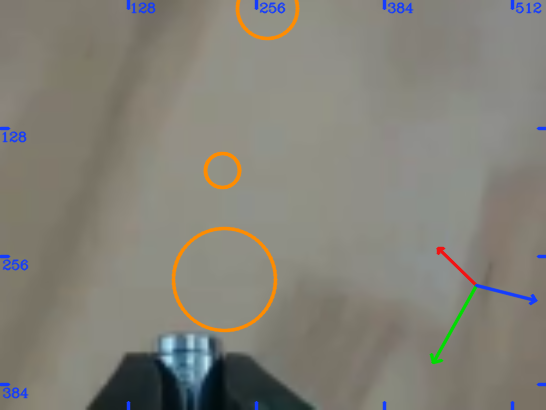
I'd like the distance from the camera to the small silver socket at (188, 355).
4.1 in.
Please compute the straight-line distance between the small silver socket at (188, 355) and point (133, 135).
About 3.5 in.
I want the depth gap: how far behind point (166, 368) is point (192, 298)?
2.3 in.
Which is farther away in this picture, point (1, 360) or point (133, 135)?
Point (133, 135) lies farther out.
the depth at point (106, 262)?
Around 6.3 in.
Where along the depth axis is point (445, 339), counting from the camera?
It's about 6.4 in away.
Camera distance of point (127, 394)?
Looks like 3.4 in.
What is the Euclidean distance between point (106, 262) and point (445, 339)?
It's about 3.2 in.
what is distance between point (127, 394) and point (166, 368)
Around 0.6 in, point to point.
